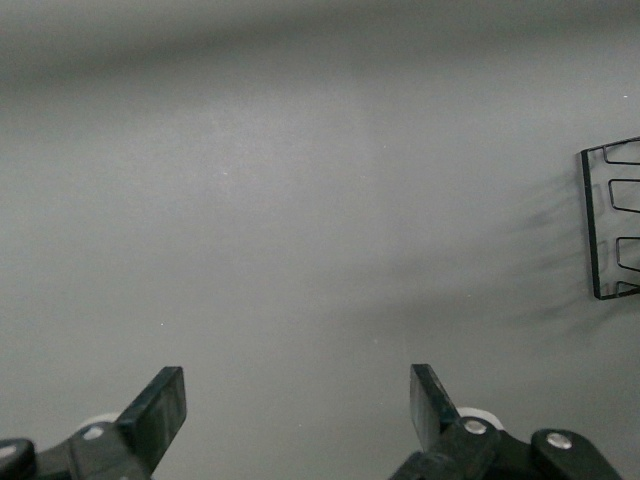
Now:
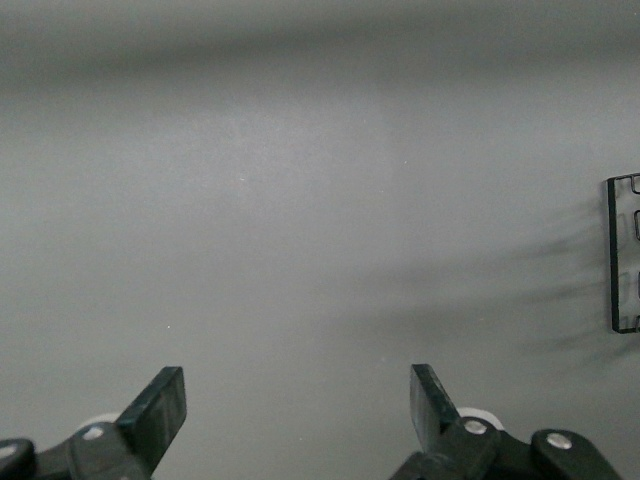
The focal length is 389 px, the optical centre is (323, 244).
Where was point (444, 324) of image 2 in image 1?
[432, 303]
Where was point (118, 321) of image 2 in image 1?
[111, 322]
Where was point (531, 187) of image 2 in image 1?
[508, 163]
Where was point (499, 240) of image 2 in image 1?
[481, 217]
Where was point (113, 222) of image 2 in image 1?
[99, 224]
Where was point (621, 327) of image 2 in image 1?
[602, 294]
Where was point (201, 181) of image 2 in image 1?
[184, 177]
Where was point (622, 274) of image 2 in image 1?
[600, 243]
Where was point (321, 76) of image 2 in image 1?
[296, 66]
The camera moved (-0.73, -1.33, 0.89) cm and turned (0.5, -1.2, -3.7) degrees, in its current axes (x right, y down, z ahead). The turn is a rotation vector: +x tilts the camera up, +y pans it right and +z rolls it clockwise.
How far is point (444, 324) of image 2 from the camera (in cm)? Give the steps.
Same point in image 1: (432, 303)
Lens distortion: small
With the camera's turn undone = (432, 303) rotated by (-0.5, 1.2, 3.7) degrees = (437, 314)
Parallax in y = 314 - 324 = -10 px
Pixels from centre = 314 - 244 = 70 px
Depth = (focal length × move down - pixels from centre × move ahead) / parallax = (389 × (-1.33) - 70 × 0.89) / (-10) = (-517.37 - 62.3) / (-10) = -579.67 / (-10) = 58.0 cm
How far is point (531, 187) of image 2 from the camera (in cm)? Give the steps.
Same point in image 1: (508, 163)
Lens distortion: small
With the camera's turn undone = (508, 163) rotated by (-0.5, 1.2, 3.7) degrees = (523, 178)
Parallax in y = 178 - 187 = -9 px, too small to triangulate
Depth ≈ 54.5 cm
